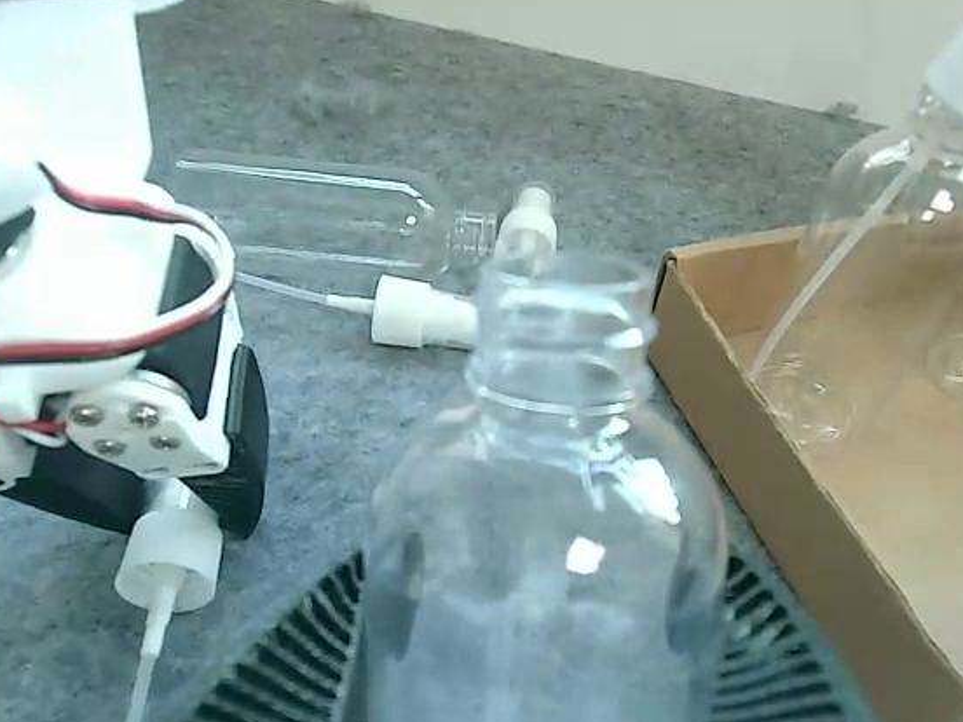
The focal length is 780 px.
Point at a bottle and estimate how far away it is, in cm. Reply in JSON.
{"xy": [902, 227], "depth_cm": 19.5}
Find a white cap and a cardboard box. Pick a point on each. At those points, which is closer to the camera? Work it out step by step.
White cap: pixel (417, 314), depth ≈ 25.9 cm
Cardboard box: pixel (902, 536), depth ≈ 23.0 cm
Compare the depths: 23.0 < 25.9
Answer: cardboard box
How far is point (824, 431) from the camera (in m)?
0.253
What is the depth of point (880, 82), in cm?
38.9
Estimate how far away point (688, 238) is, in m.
0.325
